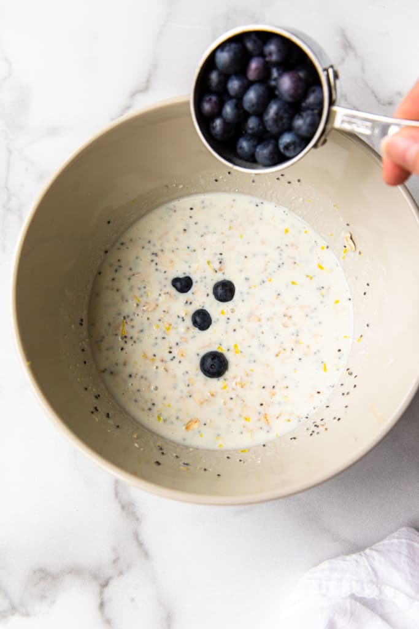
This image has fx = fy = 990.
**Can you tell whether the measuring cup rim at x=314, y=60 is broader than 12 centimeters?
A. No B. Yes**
A

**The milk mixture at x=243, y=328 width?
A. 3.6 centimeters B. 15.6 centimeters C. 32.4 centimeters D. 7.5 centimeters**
B

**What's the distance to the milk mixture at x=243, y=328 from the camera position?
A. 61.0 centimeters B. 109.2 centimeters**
A

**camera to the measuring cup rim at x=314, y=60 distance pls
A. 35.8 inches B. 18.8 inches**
B

